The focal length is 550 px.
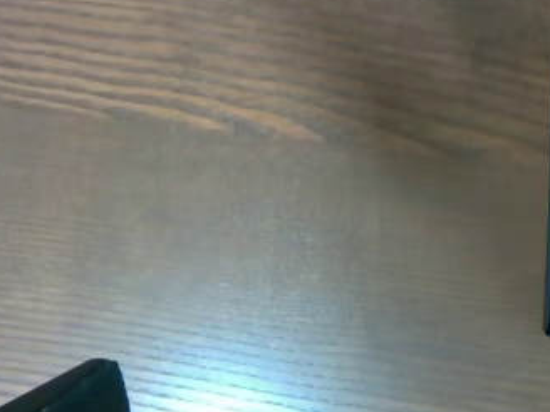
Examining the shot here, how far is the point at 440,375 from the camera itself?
32.9 centimetres

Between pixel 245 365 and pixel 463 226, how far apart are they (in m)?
0.161

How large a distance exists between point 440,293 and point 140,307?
0.608ft

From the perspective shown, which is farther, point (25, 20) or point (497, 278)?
point (25, 20)

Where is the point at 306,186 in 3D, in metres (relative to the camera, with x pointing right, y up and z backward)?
(0.021, 0.012, -0.349)

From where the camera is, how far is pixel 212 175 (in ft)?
1.165

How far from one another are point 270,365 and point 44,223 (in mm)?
164

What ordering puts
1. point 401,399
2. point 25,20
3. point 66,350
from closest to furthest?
point 401,399 → point 66,350 → point 25,20

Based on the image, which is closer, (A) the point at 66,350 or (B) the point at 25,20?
(A) the point at 66,350

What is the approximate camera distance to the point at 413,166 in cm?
34.3

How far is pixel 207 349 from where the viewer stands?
1.131 ft

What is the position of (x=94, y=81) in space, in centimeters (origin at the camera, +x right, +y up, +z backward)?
(-11.2, 8.0, -36.8)

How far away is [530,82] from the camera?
34.1cm

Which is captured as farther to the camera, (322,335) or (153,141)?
(153,141)

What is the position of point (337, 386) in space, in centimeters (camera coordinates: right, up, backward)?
(3.9, -11.1, -33.4)

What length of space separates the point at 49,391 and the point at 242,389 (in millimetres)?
269

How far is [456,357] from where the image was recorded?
32.9 cm

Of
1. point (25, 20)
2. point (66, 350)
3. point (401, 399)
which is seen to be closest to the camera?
point (401, 399)

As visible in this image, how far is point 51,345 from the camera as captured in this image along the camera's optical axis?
35.4 centimetres

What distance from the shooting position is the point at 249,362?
341 mm

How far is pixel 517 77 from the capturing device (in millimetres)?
342

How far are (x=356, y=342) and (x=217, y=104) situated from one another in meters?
0.174

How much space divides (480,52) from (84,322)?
0.304 metres
